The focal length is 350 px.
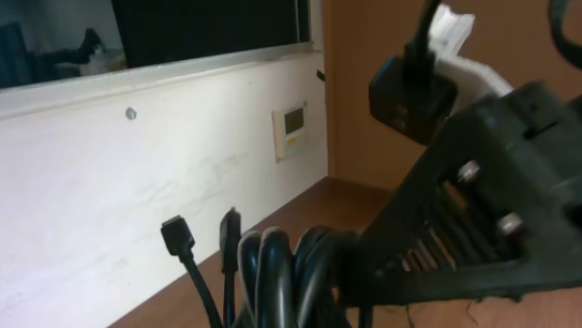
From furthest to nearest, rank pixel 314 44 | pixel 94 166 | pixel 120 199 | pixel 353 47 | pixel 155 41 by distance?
pixel 155 41
pixel 314 44
pixel 353 47
pixel 120 199
pixel 94 166

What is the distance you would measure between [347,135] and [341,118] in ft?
0.170

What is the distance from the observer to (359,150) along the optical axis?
98.3 cm

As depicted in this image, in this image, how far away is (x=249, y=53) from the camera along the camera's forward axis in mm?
785

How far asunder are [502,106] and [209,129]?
614 millimetres

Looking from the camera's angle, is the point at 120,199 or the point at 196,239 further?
the point at 196,239

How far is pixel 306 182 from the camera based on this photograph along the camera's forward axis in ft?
3.247

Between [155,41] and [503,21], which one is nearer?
[503,21]

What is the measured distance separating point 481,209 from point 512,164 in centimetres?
1.8

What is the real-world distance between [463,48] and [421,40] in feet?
2.258

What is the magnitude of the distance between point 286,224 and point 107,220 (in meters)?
0.404

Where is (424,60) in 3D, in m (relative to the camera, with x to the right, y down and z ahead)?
(0.067, -0.051, 0.172)

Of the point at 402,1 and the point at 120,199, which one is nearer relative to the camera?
the point at 120,199

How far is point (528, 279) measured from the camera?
4.06 inches

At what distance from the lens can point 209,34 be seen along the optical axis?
47.98 inches

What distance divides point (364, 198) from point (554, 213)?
33.19 inches

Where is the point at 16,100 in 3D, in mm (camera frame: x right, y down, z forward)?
(-349, -81, 451)

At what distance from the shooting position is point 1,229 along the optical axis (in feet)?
1.460

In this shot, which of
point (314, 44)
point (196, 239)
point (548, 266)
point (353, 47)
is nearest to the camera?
point (548, 266)

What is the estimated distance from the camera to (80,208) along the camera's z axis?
1.698 ft

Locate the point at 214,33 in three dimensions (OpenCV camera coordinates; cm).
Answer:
(-25.9, -44.3, 120.3)

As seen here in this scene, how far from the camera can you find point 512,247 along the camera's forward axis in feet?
0.358

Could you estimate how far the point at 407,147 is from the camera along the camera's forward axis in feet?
2.942
